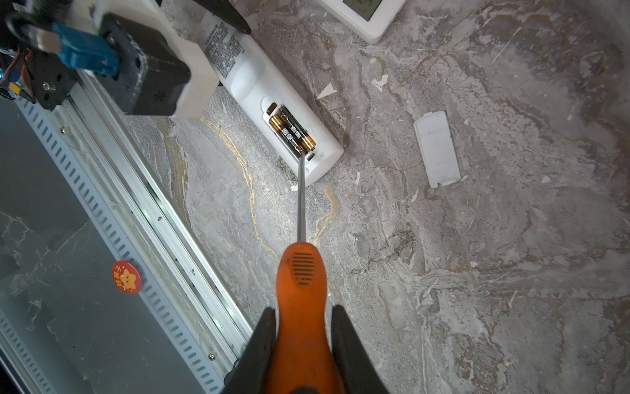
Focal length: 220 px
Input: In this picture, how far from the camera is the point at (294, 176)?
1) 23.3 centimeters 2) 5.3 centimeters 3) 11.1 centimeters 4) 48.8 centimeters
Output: 1
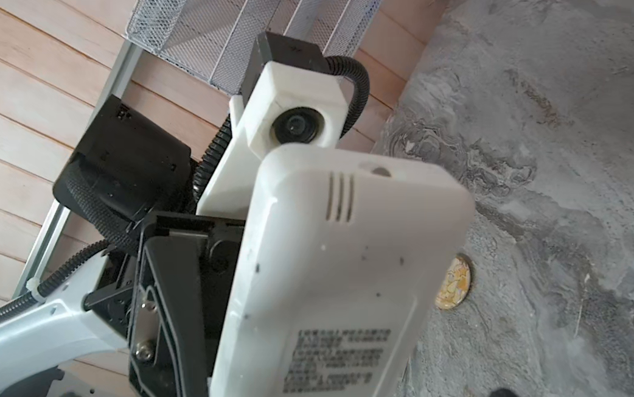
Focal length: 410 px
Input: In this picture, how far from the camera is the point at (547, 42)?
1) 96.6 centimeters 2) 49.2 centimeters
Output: 2
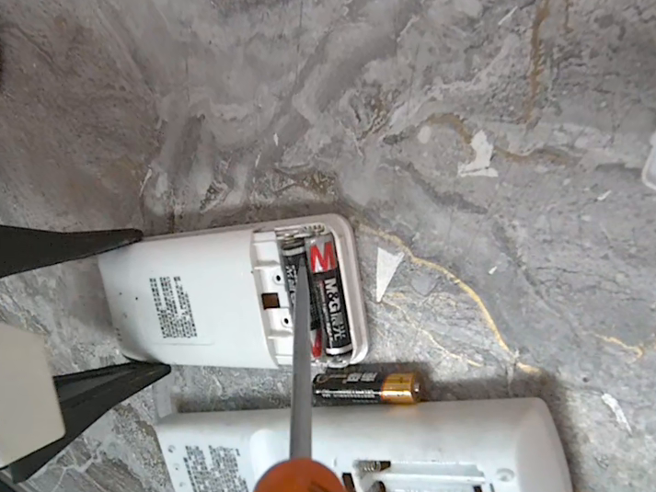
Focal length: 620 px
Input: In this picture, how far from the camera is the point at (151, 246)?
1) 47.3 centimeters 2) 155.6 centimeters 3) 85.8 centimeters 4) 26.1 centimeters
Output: 4
